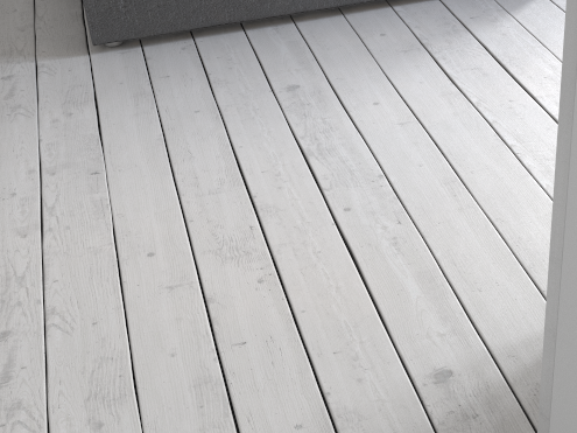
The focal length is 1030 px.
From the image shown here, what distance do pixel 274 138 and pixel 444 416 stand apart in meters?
1.20

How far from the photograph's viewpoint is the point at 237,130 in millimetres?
2950

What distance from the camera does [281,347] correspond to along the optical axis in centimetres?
211

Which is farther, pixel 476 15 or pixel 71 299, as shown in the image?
pixel 476 15

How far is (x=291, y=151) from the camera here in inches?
111

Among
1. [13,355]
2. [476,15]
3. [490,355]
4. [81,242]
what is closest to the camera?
[490,355]

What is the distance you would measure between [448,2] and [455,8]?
6 cm

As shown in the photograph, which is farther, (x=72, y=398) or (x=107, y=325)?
(x=107, y=325)

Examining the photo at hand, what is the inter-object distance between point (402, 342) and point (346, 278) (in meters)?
0.26

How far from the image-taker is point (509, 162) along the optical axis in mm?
2659

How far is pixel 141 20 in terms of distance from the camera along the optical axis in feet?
11.3

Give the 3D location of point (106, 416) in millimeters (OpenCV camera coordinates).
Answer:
(-350, 384, 1988)

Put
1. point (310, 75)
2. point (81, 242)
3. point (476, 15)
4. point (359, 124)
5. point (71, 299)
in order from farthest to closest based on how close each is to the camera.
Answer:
point (476, 15), point (310, 75), point (359, 124), point (81, 242), point (71, 299)

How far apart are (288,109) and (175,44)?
2.17 ft

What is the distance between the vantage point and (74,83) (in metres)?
3.31

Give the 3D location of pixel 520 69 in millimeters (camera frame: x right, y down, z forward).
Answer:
(699, -442, 3117)

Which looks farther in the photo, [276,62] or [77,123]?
[276,62]

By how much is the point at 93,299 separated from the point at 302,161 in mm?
729

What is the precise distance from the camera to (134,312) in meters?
2.26

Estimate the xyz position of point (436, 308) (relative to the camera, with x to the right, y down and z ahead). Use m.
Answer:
(0.31, 0.20, 2.17)

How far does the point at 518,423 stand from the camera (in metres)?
1.86

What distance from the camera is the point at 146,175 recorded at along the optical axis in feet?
9.11

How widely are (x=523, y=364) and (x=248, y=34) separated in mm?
1878
